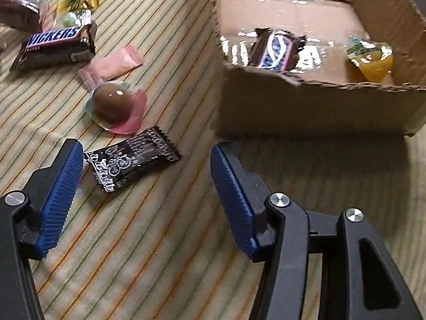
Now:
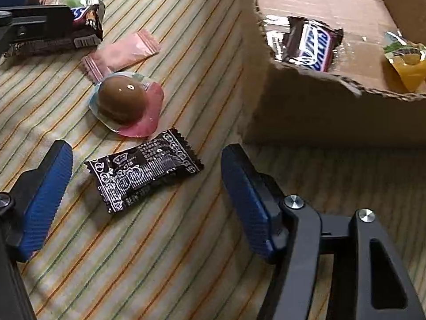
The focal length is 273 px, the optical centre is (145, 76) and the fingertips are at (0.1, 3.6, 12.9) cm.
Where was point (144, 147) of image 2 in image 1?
[131, 141]
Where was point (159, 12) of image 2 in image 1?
[144, 29]
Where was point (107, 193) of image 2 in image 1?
[101, 178]
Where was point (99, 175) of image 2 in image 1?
[94, 163]
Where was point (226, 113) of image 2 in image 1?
[200, 112]
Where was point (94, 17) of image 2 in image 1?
[88, 35]
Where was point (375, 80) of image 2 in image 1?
[339, 79]
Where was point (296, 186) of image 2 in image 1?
[266, 172]
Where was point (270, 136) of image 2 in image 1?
[237, 128]
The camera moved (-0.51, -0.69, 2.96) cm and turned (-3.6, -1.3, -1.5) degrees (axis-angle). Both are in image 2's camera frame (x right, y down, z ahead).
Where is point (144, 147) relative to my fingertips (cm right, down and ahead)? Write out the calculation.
Same point in image 1: (131, 141)
Lens distortion: small
Without the rotation = (131, 141) rotated by (3.6, 1.3, 1.5) degrees = (136, 123)
Disparity in y = 123 - 147 = -24 px
Pixels from centre = 123 - 76 = 47 px
Depth = (focal length · move down - pixels from centre · move ahead) / disparity = (273 · (-0.69) - 47 · 2.96) / (-24) = (-188.37 - 139.12) / (-24) = -327.49 / (-24) = 13.6 cm
Right of the camera = (x - centre x) · depth / focal length = (144 - 145) · 13.6 / 273 = 0.0 cm
Down from the camera = (y - centre y) · depth / focal length = (147 - 76) · 13.6 / 273 = 3.5 cm
From the fingertips = (right, down, depth) - fingertips = (0.0, 3.5, 13.6) - (0.1, 3.6, 12.9) = (-0.1, -0.1, 0.7) cm
If I closed now, would that point be between the fingertips? maybe
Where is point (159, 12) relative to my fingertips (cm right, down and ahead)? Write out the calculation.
Same point in image 1: (144, 29)
Lens distortion: small
Without the rotation = (144, 29) rotated by (3.6, 1.3, 1.5) degrees = (152, 11)
Disparity in x = 152 - 159 = -7 px, too small to triangulate
Depth by eye ≈ 20.0 cm
Right of the camera = (x - centre x) · depth / focal length = (159 - 145) · 20.0 / 273 = 1.0 cm
Down from the camera = (y - centre y) · depth / focal length = (12 - 76) · 20.0 / 273 = -4.7 cm
From the fingertips = (right, down, depth) - fingertips = (1.0, -4.7, 20.0) - (0.1, 3.6, 12.9) = (0.9, -8.3, 7.1) cm
If I closed now, would that point be between the fingertips? no
